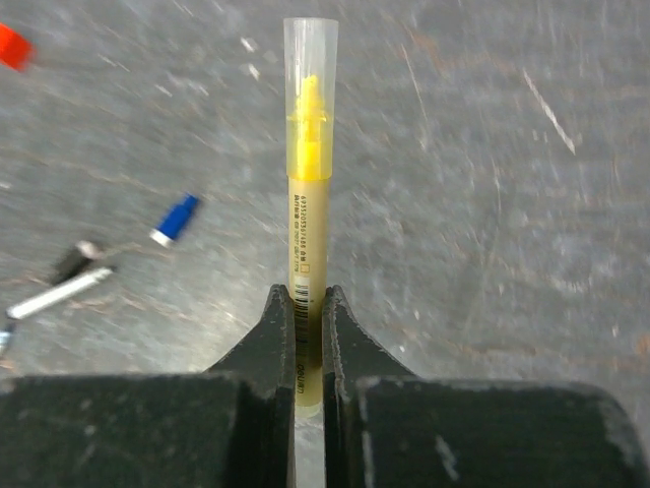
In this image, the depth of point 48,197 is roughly 33.8 cm.
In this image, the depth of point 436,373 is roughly 28.2 cm.
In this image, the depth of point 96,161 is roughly 34.0 cm.
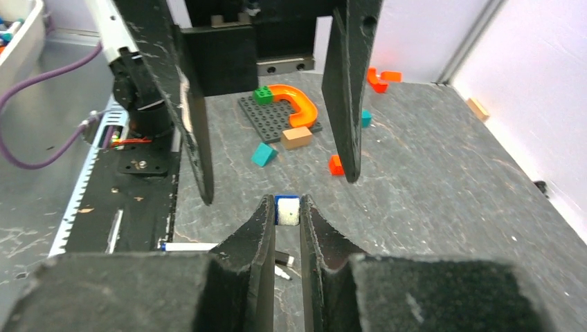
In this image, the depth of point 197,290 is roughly 3.4 cm.
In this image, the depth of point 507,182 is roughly 60.2 cm.
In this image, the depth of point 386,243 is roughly 44.9 cm.
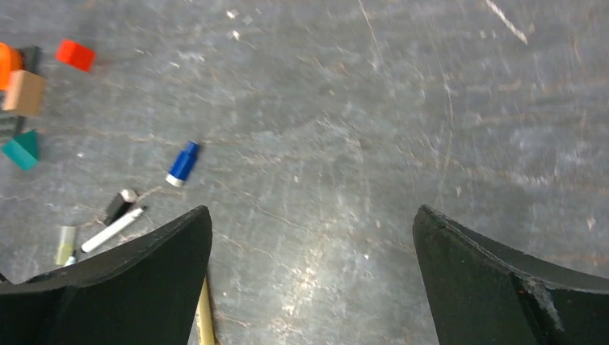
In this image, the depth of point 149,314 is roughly 9.4 cm.
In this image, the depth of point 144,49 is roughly 38.1 cm.
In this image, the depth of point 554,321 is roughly 6.0 cm.
